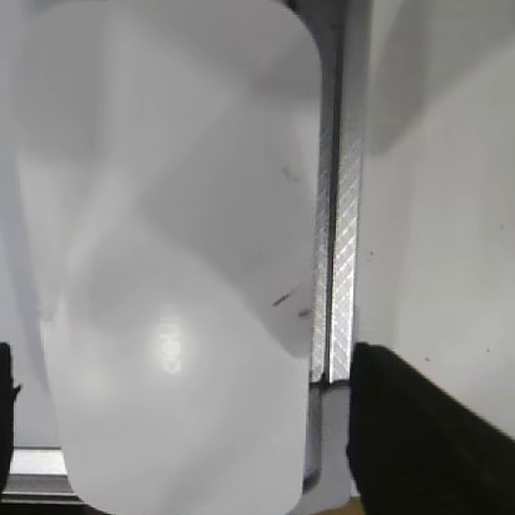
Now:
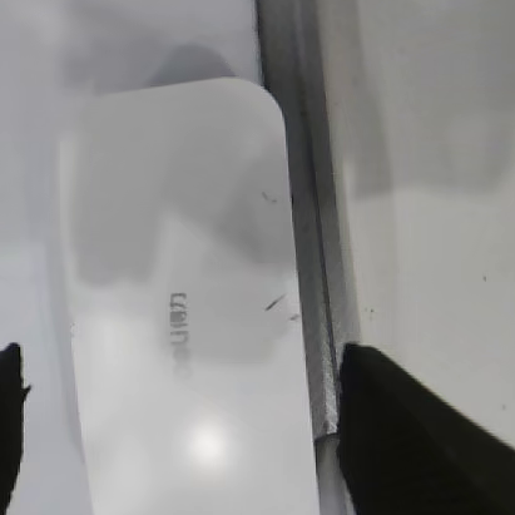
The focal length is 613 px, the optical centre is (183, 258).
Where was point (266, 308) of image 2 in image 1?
[273, 304]
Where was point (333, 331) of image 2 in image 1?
[332, 285]
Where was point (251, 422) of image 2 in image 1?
[242, 411]
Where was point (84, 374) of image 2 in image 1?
[53, 355]
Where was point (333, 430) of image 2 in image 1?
[319, 385]
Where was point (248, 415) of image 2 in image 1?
[240, 404]
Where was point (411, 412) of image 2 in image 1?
on the gripper
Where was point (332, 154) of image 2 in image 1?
[362, 77]
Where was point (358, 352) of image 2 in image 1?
on the gripper
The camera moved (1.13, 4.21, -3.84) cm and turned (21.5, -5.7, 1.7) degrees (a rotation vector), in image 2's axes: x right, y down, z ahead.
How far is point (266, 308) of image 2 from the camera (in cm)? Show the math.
In image 1: (273, 304)
Lens distortion: small
With the camera's turn undone = (273, 304) rotated by (-21.5, 5.7, -1.7) degrees = (356, 554)
Shift in y = 554 - 308 = 246 px
Pixels from centre = 554 - 258 = 296 px
Depth = (focal length · move down - pixels from centre · move ahead) / shift = (613 · 4.21 - 296 · (-3.84)) / 246 = (2580.73 - (-1136.64)) / 246 = 3717.37 / 246 = 15.1 cm
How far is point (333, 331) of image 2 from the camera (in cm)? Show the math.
In image 1: (332, 285)
Lens distortion: small
With the camera's turn undone = (332, 285) rotated by (-21.5, 5.7, -1.7) degrees = (421, 530)
Shift in y = 530 - 331 = 199 px
Pixels from centre = 530 - 258 = 272 px
Depth = (focal length · move down - pixels from centre · move ahead) / shift = (613 · 4.21 - 272 · (-3.84)) / 199 = (2580.73 - (-1044.48)) / 199 = 3625.21 / 199 = 18.2 cm
